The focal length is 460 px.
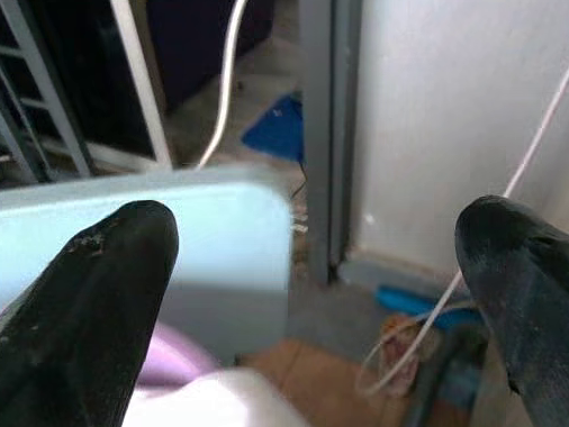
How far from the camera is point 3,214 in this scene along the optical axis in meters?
0.309

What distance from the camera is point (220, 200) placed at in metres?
0.318

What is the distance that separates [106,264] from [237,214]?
0.253 meters

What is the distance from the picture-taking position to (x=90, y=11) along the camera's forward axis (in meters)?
1.012

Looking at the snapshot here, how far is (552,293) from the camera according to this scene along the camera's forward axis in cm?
6.9

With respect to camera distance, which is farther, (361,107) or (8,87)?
(8,87)

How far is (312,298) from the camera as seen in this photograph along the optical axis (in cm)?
99.3

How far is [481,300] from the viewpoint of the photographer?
0.307 feet

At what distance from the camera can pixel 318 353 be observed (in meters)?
0.902

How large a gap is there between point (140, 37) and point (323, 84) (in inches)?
20.48

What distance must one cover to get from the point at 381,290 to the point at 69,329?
3.049ft

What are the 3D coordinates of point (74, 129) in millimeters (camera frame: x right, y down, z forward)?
(-505, -202, 1096)

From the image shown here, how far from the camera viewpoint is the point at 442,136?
2.383 feet

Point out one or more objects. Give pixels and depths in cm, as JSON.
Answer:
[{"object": "white clothes", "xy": [210, 425], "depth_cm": 23.1}]

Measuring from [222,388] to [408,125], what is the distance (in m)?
0.602

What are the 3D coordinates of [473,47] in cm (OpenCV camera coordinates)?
(26.2, -23.0, 61.5)

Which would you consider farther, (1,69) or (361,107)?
(1,69)

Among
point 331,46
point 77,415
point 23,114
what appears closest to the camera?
point 77,415
